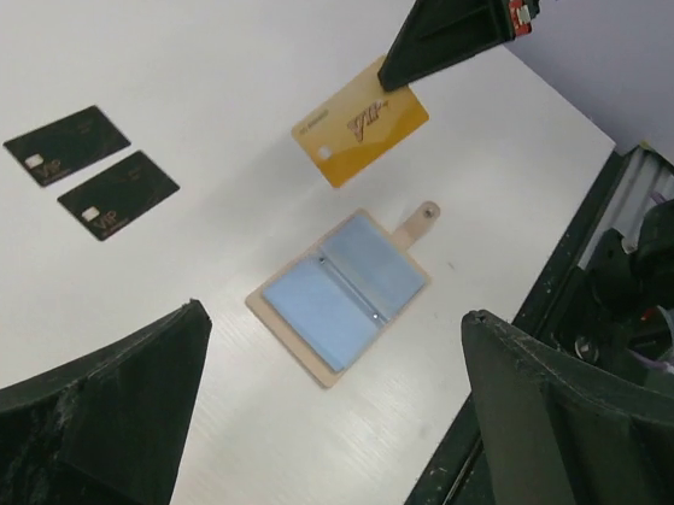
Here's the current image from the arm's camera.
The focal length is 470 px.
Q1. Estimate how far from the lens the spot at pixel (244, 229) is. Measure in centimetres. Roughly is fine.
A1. Approx. 44 cm

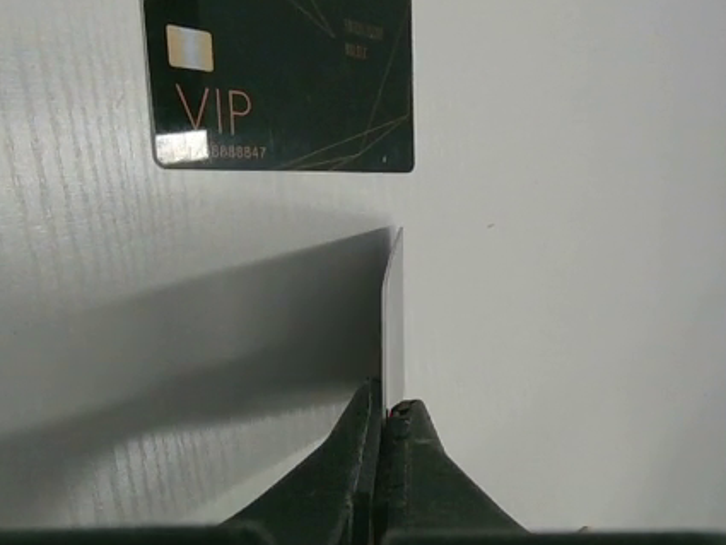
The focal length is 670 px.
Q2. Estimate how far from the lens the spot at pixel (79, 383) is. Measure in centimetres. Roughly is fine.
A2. Approx. 14 cm

